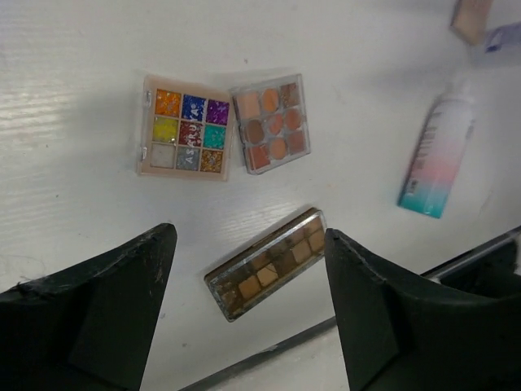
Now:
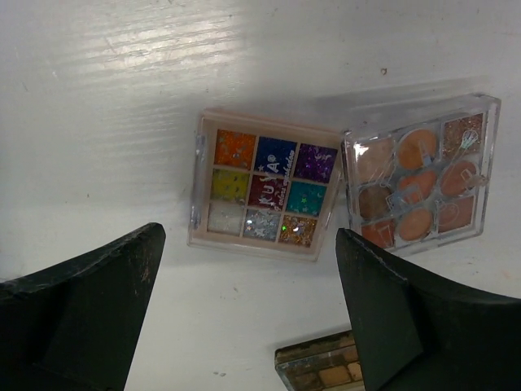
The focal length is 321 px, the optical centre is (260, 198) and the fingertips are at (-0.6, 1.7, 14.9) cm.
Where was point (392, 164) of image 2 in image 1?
[260, 108]
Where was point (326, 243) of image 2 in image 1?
[231, 167]
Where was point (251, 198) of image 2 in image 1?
[180, 138]
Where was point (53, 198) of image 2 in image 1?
[13, 149]
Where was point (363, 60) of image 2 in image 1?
[234, 54]
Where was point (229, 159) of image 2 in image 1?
[164, 110]
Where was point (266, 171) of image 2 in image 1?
[189, 117]
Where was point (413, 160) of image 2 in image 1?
[270, 106]
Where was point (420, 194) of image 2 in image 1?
[277, 127]
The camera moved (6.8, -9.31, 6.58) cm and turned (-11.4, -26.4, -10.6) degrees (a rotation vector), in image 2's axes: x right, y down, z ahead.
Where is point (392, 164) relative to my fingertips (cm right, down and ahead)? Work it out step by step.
Same point in image 1: (260, 108)
Lens distortion: small
Without the rotation = (260, 108) rotated by (11.4, 26.4, 10.6) degrees = (455, 33)
Disparity in y = 33 - 164 = -131 px
Pixels from centre = 33 - 198 = -165 px
Depth = (focal length × move down - pixels from centre × move ahead) / disparity = (321 × (-9.31) - (-165) × 6.58) / (-131) = (-2988.51 - (-1085.7)) / (-131) = -1902.81 / (-131) = 14.5 cm
Right of the camera = (x - centre x) × depth / focal length = (392 - 260) × 14.5 / 321 = 6.0 cm
Down from the camera = (y - centre y) × depth / focal length = (164 - 198) × 14.5 / 321 = -1.5 cm
Offset = (right, down, depth) - fingertips = (6.0, -1.5, 14.5) - (-0.6, 1.7, 14.9) = (6.6, -3.2, -0.4) cm
Would closing now pinch that exact spot? no
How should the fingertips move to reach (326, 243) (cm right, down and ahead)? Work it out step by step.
Same point in image 1: (231, 167)
Lens distortion: small
Without the rotation = (231, 167) rotated by (11.4, 26.4, 10.6) degrees = (400, 104)
Disparity in y = 104 - 243 = -139 px
Pixels from centre = 104 - 198 = -94 px
Depth = (focal length × move down - pixels from centre × move ahead) / disparity = (321 × (-9.31) - (-94) × 6.58) / (-139) = (-2988.51 - (-618.52)) / (-139) = -2369.99 / (-139) = 17.1 cm
Right of the camera = (x - centre x) × depth / focal length = (326 - 260) × 17.1 / 321 = 3.5 cm
Down from the camera = (y - centre y) × depth / focal length = (243 - 198) × 17.1 / 321 = 2.4 cm
Offset = (right, down, depth) - fingertips = (3.5, 2.4, 17.1) - (-0.6, 1.7, 14.9) = (4.1, 0.7, 2.2) cm
Would closing now pinch that exact spot? no
